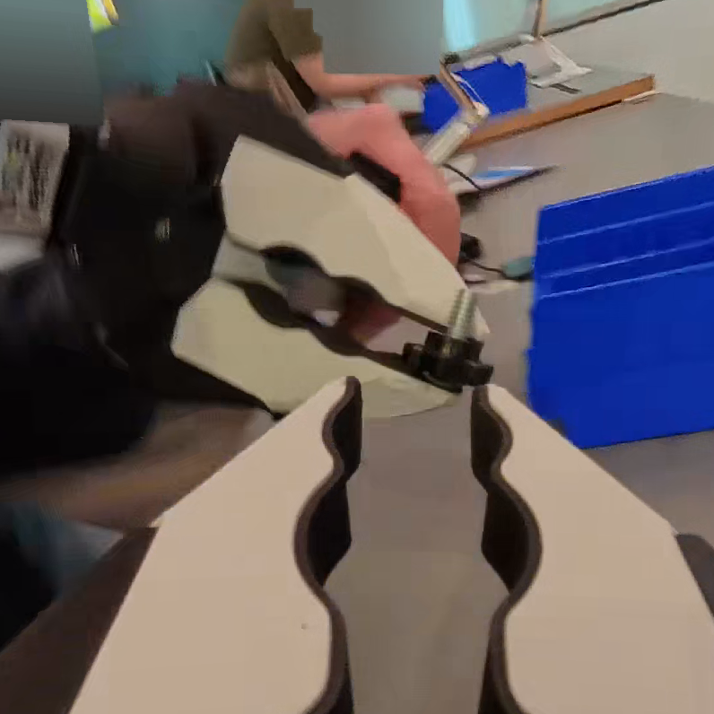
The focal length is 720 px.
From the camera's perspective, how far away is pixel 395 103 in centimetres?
299.7

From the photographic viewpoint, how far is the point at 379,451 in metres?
0.500

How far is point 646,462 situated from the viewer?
0.388 metres

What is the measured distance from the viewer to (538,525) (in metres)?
0.091

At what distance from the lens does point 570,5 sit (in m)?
4.909

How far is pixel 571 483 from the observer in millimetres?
99

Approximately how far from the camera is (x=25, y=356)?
379 mm

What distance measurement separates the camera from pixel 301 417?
11.9 centimetres
